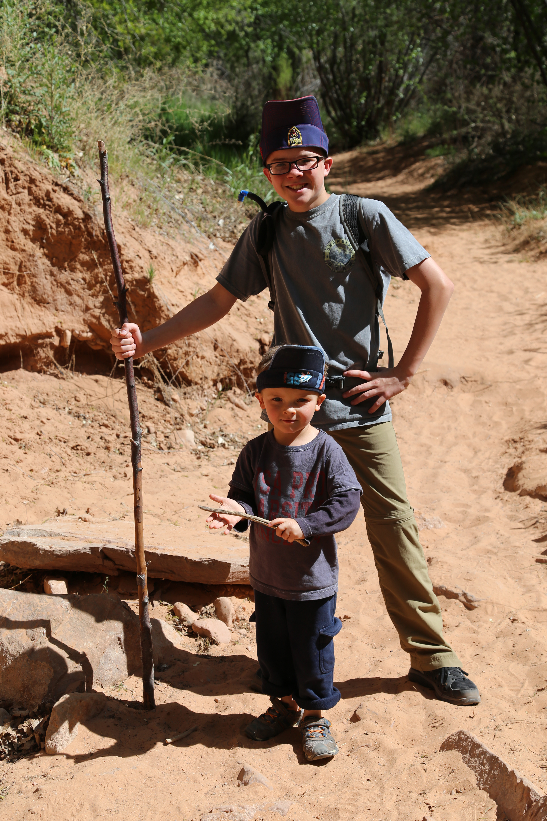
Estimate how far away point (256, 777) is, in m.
1.948
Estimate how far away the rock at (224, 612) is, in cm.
308.2
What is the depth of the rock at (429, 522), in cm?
399.2
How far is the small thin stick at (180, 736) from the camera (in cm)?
223.4
